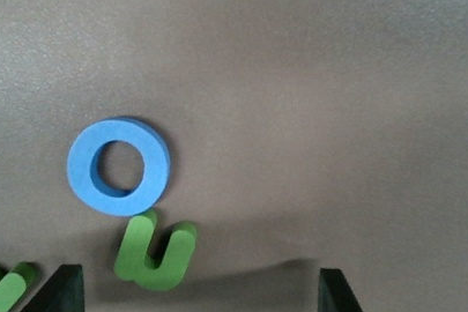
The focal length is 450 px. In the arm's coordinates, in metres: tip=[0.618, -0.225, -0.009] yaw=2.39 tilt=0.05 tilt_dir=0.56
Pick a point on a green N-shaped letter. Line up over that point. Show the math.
Green N-shaped letter: at (136, 266)
Going straight down, the gripper lands at: (200, 293)
Offset right in the picture ≈ -0.020 m
Offset up in the picture ≈ 0.017 m
Picture right, in the arm's axes = (cos(yaw), sin(yaw)) = (cos(2.39), sin(2.39)) = (-0.731, 0.683)
Picture up, in the arm's axes = (-sin(yaw), cos(yaw)) = (-0.683, -0.731)
Move = offset right · picture right + offset up · picture up = -0.020 · (-0.731, 0.683) + 0.017 · (-0.683, -0.731) = (0.003, -0.026) m
Target = tip + move = (0.618, -0.225) + (0.003, -0.026) = (0.621, -0.251) m
Length of the move = √(0.003² + (-0.026)²) = 0.026 m
Already lined up (within 0.02 m)? 0.026 ≥ 0.02, so no
